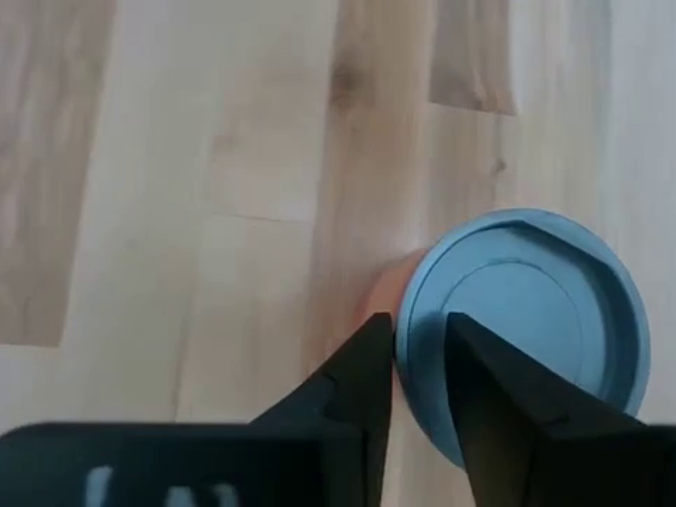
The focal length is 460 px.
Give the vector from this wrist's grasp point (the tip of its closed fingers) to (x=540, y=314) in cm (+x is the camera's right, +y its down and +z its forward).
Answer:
(3.0, -0.4, 0.1)

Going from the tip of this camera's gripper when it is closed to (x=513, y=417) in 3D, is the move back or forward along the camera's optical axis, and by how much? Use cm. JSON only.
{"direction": "back", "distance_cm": 4.6}

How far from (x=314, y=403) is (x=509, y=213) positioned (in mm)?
69

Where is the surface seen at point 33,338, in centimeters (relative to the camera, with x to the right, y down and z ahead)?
(-11.1, 3.1, 17.5)

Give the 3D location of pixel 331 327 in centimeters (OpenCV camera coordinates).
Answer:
(-0.2, 3.0, 18.4)

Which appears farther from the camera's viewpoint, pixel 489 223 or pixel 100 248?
pixel 100 248

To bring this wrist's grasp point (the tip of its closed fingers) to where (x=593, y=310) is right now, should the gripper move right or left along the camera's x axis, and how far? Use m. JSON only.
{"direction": "right", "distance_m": 0.044}

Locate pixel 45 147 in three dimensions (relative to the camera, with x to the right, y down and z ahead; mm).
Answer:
(-111, -40, 183)

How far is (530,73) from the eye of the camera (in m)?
0.203

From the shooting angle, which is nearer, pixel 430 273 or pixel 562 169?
pixel 430 273

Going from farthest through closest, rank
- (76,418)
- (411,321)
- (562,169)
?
(562,169), (76,418), (411,321)

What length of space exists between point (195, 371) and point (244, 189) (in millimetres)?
73

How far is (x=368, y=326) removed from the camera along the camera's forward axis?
0.095 m

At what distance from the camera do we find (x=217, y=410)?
0.177 metres

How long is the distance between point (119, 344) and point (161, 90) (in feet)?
0.329

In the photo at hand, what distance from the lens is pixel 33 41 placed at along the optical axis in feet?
0.613

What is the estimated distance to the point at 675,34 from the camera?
0.211 m

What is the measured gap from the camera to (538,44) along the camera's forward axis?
205 mm

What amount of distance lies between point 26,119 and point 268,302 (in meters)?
0.115

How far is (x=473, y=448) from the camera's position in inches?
3.11

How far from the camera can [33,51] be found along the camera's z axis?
0.186m

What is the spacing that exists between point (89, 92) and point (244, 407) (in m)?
0.137

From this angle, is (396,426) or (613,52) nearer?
(396,426)

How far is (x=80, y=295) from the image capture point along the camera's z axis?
0.178 m

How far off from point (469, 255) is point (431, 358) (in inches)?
1.03

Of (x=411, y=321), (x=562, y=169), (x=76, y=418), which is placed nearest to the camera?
(x=411, y=321)

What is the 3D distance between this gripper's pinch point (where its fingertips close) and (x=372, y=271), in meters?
0.081
